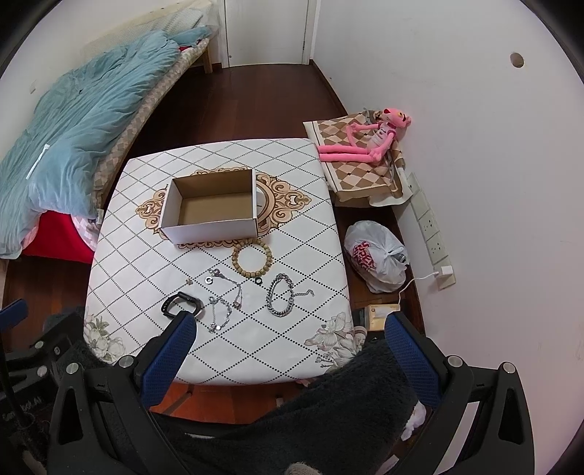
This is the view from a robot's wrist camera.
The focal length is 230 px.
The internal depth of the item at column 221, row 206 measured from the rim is 6.9 centimetres.
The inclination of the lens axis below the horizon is 62 deg.
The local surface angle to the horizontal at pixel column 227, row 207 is 1 deg.
